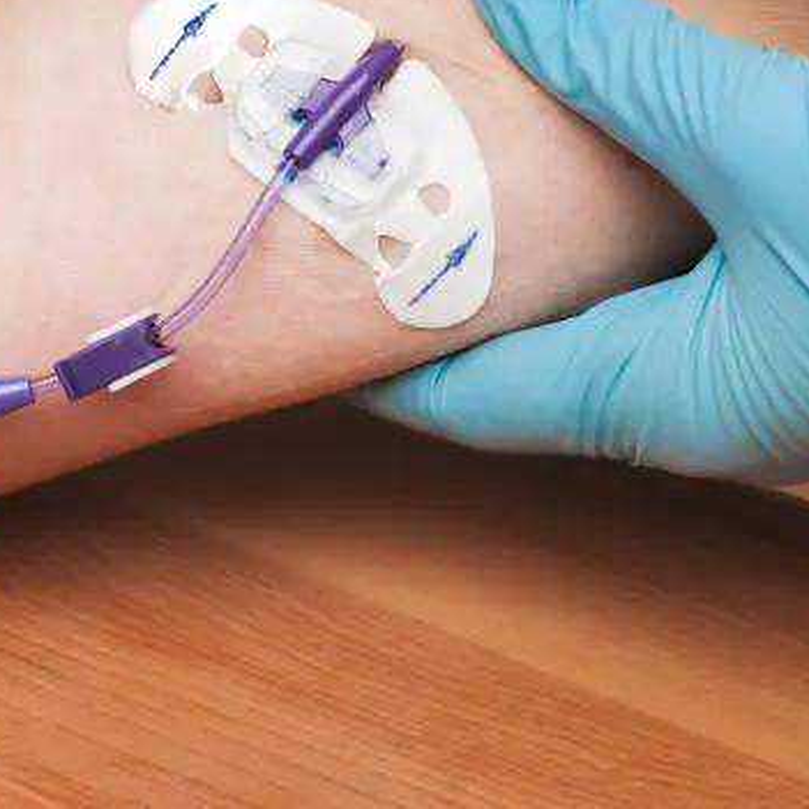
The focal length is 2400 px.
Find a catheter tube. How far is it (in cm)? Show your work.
Location: (231, 254)
Opposite edges: (164, 342), (296, 167)
Apparent size = √((296 − 164)² + (342 − 167)²) = 219 px
Actual size ≈ 3.9 cm
Distance = focal length × actual size / apparent size = 2400 × 3.9 / 219 = 42.7 cm
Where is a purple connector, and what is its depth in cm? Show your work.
Location: (342, 104)
Opposite edges: (286, 164), (397, 42)
Apparent size = √((397 − 286)² + (164 − 42)²) = 165 px
Actual size ≈ 2.8 cm
Distance = focal length × actual size / apparent size = 2400 × 2.8 / 165 = 40.7 cm
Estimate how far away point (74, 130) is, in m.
0.43
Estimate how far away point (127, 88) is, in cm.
42.6
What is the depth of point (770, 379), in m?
0.42
